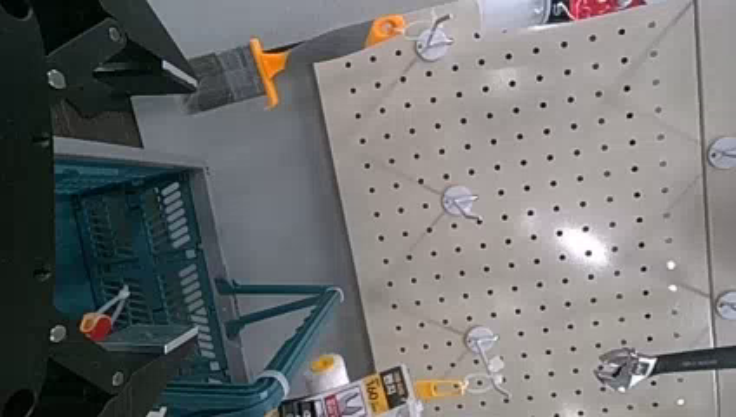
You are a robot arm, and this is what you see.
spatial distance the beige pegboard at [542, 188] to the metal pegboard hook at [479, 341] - 0.196 metres
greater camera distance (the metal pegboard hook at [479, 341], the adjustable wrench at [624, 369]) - the metal pegboard hook
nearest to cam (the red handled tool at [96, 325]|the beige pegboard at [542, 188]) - the red handled tool
